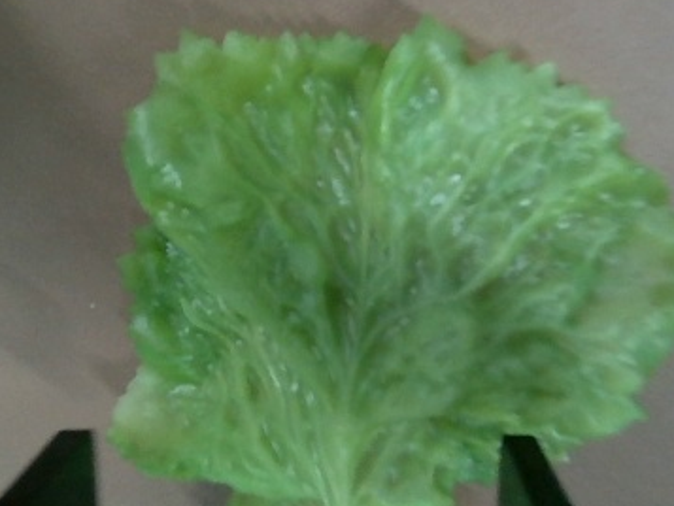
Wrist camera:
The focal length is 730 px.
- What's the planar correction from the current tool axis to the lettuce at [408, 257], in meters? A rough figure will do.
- right 0.02m; up 0.05m
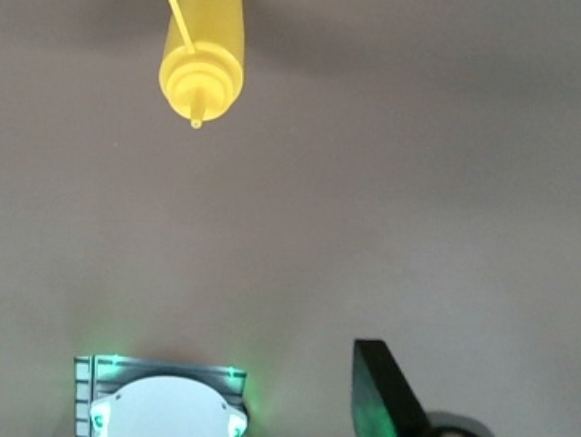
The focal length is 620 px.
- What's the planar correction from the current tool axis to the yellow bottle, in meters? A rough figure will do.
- right 0.01m; up 0.08m
